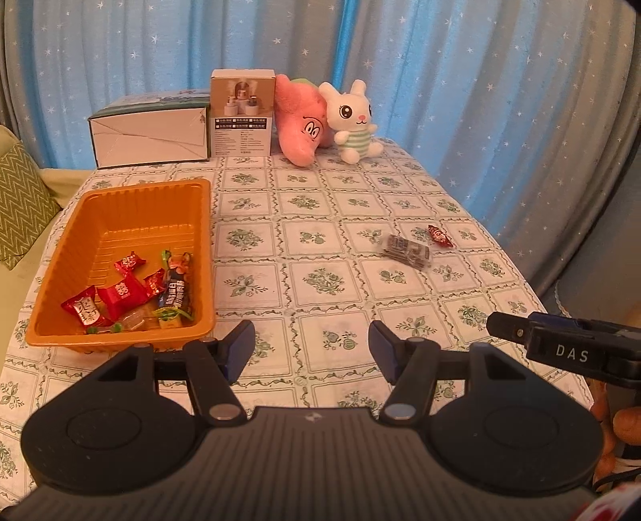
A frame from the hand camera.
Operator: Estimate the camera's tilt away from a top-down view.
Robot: 46°.
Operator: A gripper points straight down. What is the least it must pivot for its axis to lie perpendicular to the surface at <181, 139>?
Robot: 88°.
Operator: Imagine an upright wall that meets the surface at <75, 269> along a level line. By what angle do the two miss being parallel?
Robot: 13°.
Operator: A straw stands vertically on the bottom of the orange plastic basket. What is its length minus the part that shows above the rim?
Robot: 6.6 cm.
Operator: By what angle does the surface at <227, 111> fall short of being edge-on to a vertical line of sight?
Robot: 3°.
